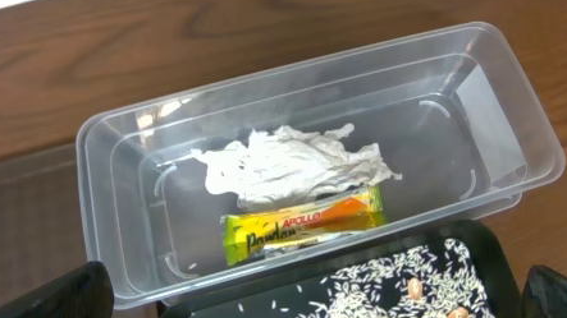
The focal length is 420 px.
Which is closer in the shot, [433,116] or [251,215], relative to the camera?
[251,215]

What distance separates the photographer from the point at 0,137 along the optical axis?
1.343 feet

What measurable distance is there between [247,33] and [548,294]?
0.408 meters

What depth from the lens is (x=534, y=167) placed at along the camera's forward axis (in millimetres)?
283

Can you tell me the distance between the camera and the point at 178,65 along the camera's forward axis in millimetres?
427

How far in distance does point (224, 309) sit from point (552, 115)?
363 millimetres

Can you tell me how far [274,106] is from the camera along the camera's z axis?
0.349 metres

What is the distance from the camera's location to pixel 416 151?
38.3cm

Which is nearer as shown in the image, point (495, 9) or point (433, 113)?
point (433, 113)

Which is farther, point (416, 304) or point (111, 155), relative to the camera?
point (416, 304)

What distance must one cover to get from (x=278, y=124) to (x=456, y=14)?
0.785 feet

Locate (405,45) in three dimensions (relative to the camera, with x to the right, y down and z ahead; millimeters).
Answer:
(95, -89, 316)

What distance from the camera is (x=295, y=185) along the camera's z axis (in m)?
0.359

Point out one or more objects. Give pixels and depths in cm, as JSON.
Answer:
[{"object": "tub", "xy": [520, 88], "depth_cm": 29.6}, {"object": "wrapper", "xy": [305, 224], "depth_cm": 34.6}]

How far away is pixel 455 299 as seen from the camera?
1.129 ft

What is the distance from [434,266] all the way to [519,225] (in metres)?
0.090

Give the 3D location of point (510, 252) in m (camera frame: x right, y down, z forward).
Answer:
(0.202, 0.083, 0.358)

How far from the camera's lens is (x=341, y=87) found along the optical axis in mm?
349
